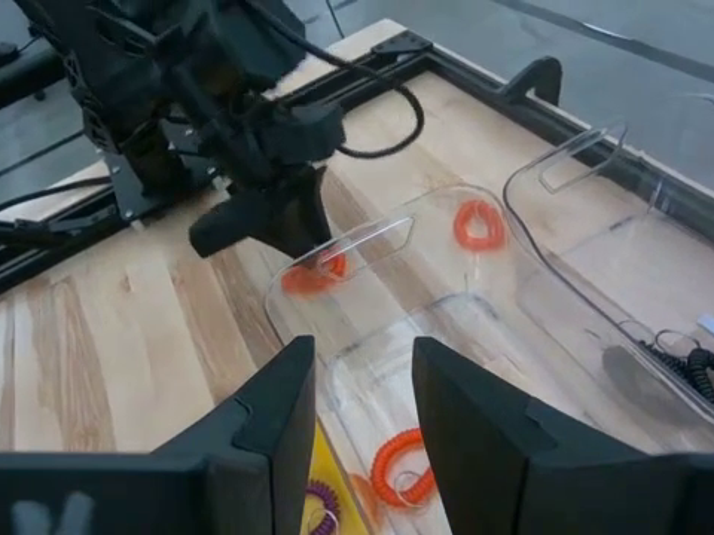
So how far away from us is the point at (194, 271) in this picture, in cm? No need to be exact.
about 49 cm
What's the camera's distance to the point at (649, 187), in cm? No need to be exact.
about 43 cm
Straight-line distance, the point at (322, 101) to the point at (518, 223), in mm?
about 310 mm
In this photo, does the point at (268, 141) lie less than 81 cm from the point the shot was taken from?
yes
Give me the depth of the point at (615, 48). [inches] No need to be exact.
about 87 in
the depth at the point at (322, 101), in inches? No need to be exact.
about 24 in
